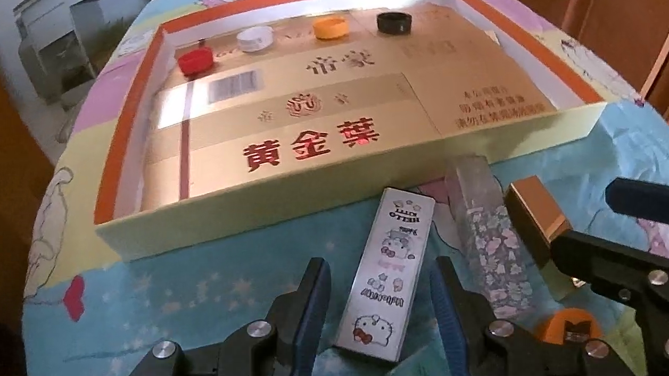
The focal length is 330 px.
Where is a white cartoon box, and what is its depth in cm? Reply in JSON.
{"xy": [386, 273], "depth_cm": 12.6}
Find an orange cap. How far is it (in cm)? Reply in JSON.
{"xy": [570, 326], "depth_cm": 10.9}
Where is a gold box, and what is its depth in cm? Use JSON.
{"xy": [538, 220], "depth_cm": 13.7}
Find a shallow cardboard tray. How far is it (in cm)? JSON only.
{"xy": [333, 201], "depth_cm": 15.1}
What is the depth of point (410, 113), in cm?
19.7
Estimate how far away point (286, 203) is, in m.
0.138
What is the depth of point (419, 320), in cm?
12.3
